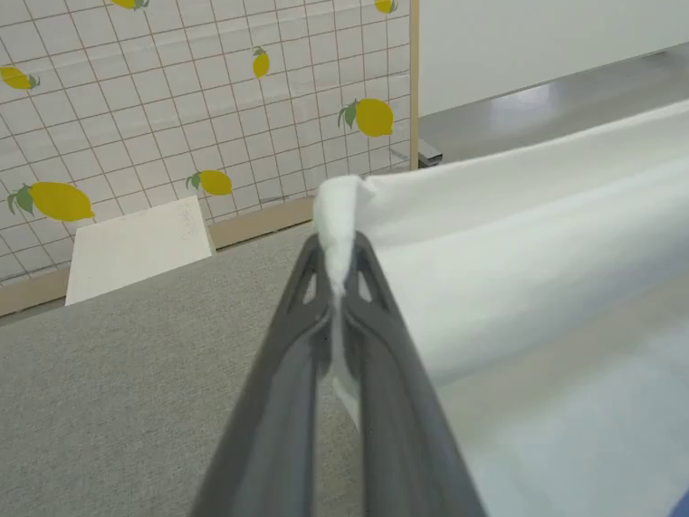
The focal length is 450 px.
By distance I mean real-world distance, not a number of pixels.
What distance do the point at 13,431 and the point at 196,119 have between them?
1.944 ft

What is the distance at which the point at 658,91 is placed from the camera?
133.7cm

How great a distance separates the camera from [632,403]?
0.239m

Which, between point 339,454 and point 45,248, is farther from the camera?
point 45,248

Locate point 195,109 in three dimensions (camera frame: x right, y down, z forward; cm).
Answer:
(-25.5, -25.5, 72.9)

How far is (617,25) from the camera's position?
1203 millimetres

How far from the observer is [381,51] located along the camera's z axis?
2.614 feet

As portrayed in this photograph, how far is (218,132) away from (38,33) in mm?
301

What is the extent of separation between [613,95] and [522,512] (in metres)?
1.481

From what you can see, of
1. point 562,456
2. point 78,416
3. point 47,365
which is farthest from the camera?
point 47,365

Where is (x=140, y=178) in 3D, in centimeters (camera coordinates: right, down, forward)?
(-36.3, -14.2, 76.6)

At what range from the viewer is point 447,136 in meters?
1.232

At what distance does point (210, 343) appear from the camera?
0.298 metres

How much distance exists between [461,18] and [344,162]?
45.7 centimetres

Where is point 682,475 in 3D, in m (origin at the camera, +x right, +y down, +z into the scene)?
(0.153, 0.099, 0.213)

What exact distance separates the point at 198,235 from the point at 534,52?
0.986 m

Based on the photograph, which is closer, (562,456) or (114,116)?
(562,456)

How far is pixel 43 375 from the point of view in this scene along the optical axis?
0.293 metres

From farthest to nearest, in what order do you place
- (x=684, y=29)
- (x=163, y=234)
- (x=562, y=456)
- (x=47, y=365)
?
(x=684, y=29)
(x=163, y=234)
(x=47, y=365)
(x=562, y=456)

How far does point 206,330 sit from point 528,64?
3.863 feet

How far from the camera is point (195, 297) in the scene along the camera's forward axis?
1.099ft

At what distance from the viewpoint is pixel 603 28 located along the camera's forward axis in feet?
3.894

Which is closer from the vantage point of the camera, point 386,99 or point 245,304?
point 245,304
